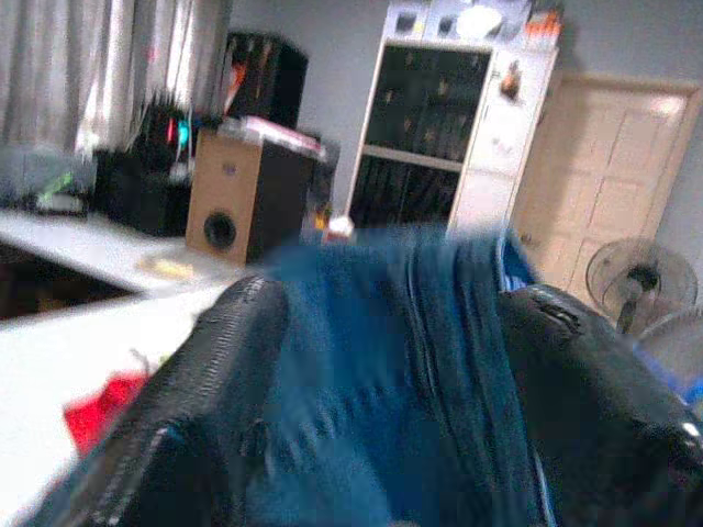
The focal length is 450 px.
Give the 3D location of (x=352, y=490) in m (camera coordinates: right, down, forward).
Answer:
(0.000, 0.065, 0.126)

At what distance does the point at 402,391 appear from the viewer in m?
0.132

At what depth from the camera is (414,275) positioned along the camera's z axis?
0.435 ft

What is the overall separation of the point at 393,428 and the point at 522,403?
0.173 feet

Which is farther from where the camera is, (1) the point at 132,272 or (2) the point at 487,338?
(1) the point at 132,272

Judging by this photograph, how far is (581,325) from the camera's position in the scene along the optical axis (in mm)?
75

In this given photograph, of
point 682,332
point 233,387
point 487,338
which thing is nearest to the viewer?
point 233,387

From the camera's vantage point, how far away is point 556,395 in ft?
0.246

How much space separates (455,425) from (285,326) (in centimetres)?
5.8

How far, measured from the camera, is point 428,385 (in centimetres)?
12.9

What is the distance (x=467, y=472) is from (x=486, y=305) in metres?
0.048

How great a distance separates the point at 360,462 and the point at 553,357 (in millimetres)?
74

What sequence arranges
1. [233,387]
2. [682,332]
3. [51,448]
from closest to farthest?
[233,387]
[51,448]
[682,332]

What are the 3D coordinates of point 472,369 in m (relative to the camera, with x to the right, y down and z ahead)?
(0.034, 0.030, 0.125)

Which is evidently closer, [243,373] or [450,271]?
[243,373]

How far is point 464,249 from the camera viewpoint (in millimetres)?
130

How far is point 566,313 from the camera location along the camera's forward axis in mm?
80

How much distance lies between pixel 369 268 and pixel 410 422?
0.047 metres

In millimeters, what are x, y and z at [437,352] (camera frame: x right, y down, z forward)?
(25, 26, 129)

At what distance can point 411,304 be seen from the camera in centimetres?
13.3

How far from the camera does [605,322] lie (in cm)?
7.6

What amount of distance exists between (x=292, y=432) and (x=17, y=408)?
0.545 m
